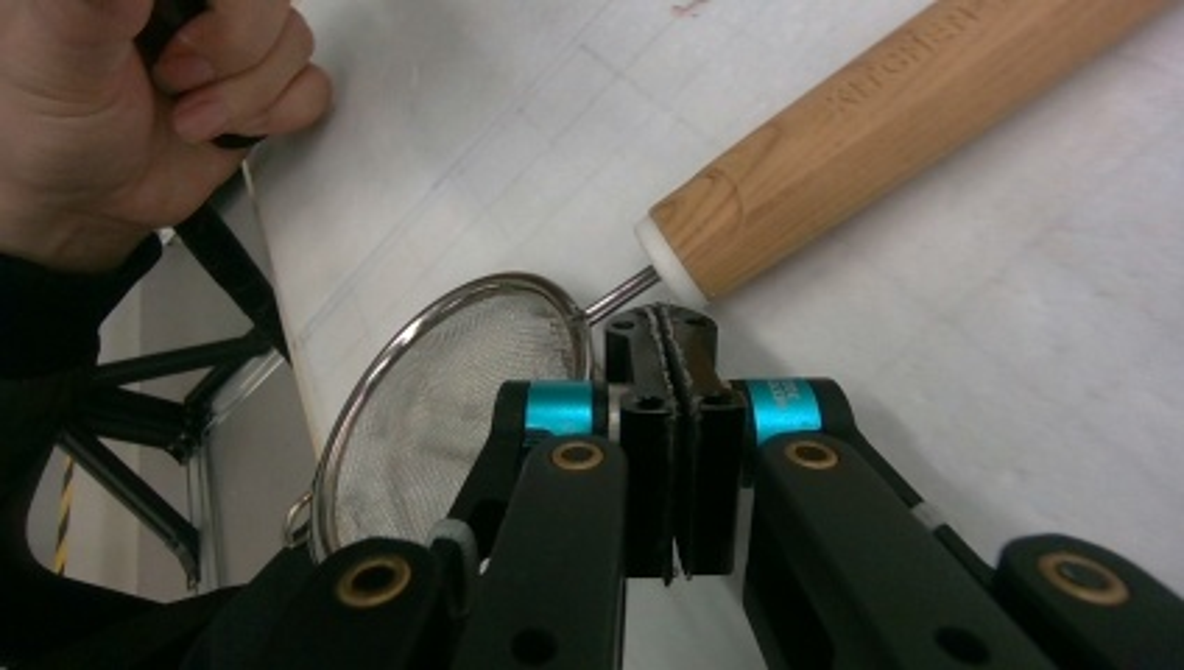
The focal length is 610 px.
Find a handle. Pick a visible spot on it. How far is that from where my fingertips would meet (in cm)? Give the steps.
Where the fingertips would meet: pixel (639, 369), depth ≈ 11.2 cm
Handle: pixel (894, 140), depth ≈ 9.4 cm
Forward = object depth - fingertip depth = 9.4 - 11.2 = -1.8 cm
Right of the fingertips ≈ 3.9 cm
Down from the fingertips ≈ -3.7 cm
Total distance = sqrt(forward^2 + right^2 + down^2) = sqrt((-1.8)^2 + 3.9^2 + (-3.7)^2) = 5.7 cm
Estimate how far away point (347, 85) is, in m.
0.234
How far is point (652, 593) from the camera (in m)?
0.101
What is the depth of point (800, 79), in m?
0.123
